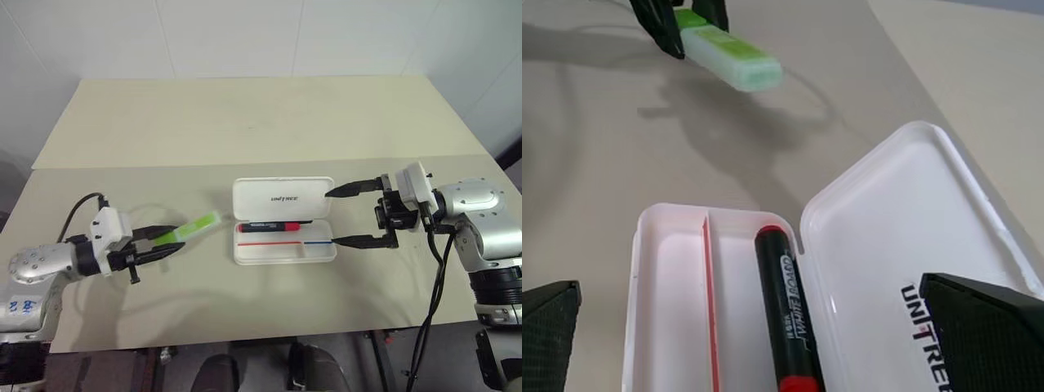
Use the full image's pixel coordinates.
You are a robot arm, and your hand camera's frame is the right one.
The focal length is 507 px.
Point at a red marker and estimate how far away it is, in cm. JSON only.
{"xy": [792, 342], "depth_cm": 23.2}
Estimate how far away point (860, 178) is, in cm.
25.3
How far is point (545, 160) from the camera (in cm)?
31.6
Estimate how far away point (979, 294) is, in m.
0.084
